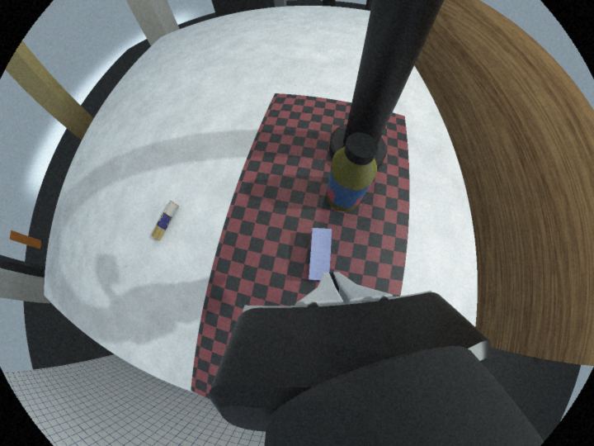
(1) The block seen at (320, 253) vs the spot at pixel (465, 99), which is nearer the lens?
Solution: block seen at (320, 253)
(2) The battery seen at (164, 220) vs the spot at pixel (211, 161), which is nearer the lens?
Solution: battery seen at (164, 220)
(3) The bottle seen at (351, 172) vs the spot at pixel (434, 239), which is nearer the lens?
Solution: bottle seen at (351, 172)
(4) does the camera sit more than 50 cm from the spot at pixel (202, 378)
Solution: Nope
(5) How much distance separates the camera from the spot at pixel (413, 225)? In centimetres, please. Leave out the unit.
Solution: 26.8
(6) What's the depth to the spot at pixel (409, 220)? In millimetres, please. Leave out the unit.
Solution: 270
